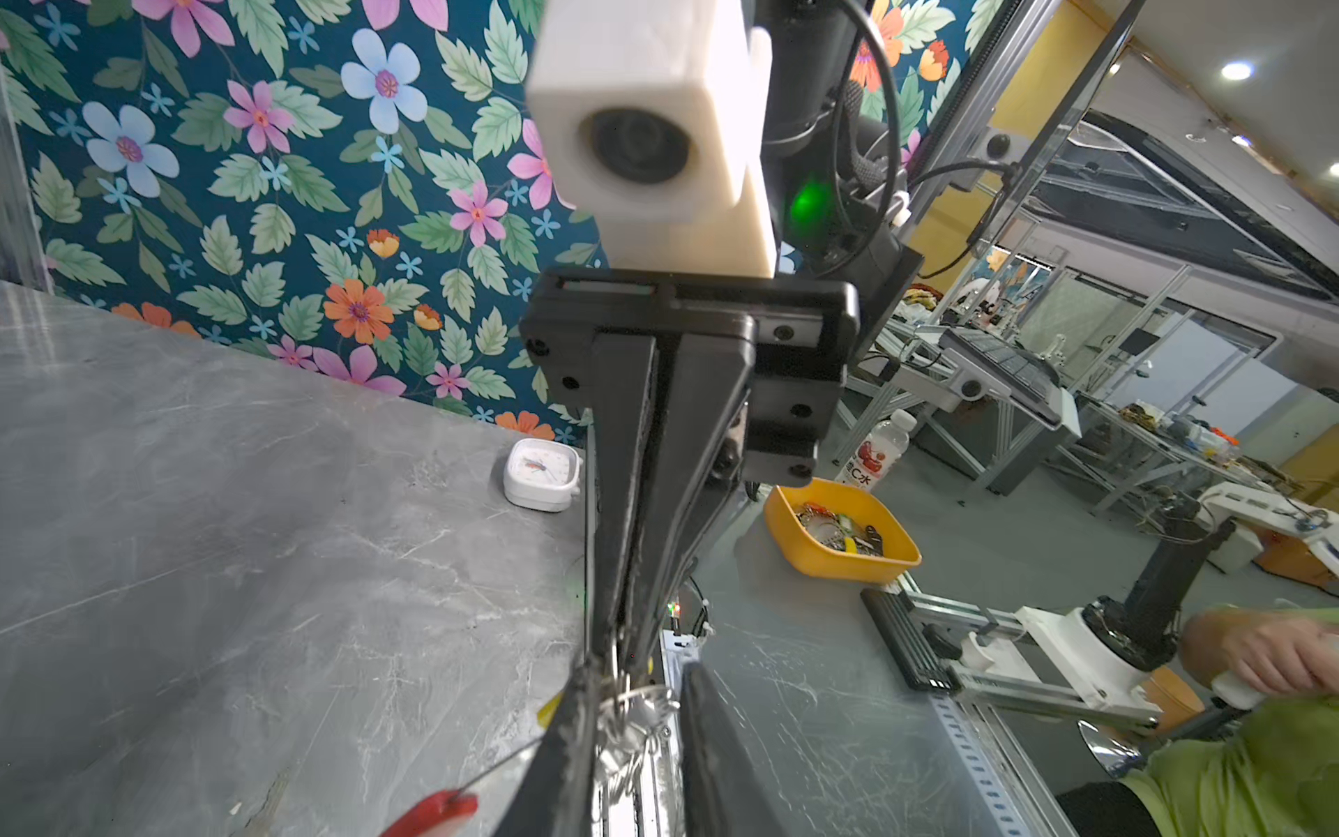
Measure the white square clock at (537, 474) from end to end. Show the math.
Physical size ≈ 9.6 cm
Edge pixels: (503, 468), (580, 482)
Apparent size = √((580 - 503)² + (482 - 468)²) = 78 px
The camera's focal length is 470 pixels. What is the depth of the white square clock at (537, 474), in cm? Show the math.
Depth = focal length · physical size / apparent size = 470 · 9.6 / 78 = 57.8 cm
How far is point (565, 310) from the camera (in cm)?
14.8
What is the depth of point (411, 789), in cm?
33.7
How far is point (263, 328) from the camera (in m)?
0.650
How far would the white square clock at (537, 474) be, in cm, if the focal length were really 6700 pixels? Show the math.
Depth = focal length · physical size / apparent size = 6700 · 9.6 / 78 = 824.6 cm
